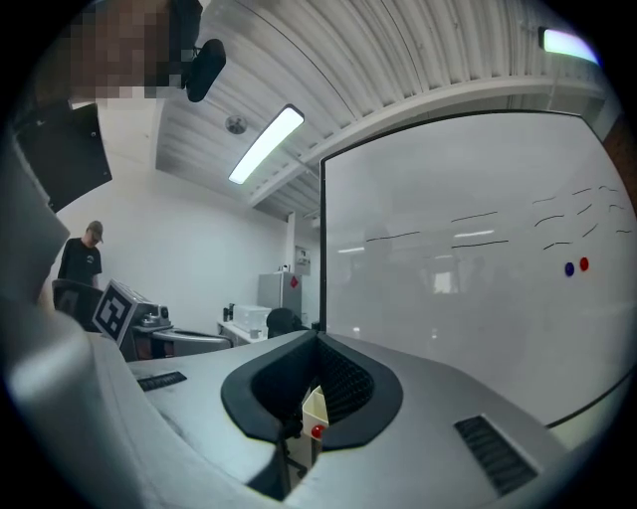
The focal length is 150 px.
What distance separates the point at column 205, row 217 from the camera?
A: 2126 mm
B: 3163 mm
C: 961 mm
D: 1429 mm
A
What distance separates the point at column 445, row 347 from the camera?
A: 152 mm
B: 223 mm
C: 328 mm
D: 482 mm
B
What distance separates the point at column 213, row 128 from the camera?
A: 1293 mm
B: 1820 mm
A
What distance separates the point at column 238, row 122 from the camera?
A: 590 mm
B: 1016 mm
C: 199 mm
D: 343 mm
B
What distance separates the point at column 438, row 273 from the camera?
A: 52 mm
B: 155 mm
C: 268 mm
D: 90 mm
C
